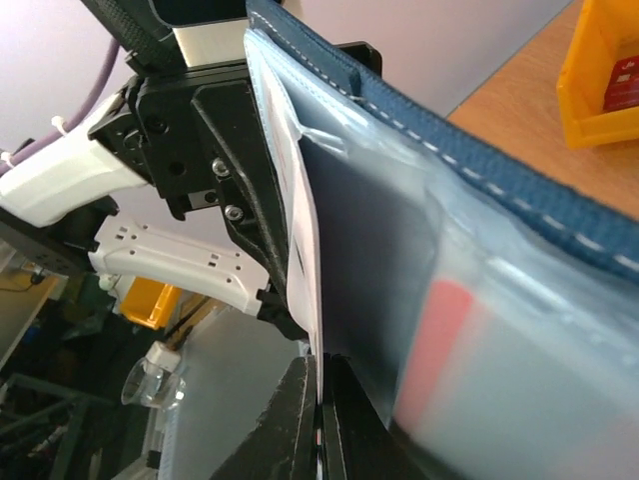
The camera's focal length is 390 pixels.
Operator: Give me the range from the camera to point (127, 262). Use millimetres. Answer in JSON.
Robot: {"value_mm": 422}
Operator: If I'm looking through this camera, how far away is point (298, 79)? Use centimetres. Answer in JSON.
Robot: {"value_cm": 6.8}
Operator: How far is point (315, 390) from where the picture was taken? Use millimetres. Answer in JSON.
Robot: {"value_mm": 75}
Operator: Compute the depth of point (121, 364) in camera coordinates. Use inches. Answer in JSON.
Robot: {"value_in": 138.3}
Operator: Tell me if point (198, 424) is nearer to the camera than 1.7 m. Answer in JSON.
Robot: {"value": true}
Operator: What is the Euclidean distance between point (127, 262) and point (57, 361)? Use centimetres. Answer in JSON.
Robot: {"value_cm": 408.3}
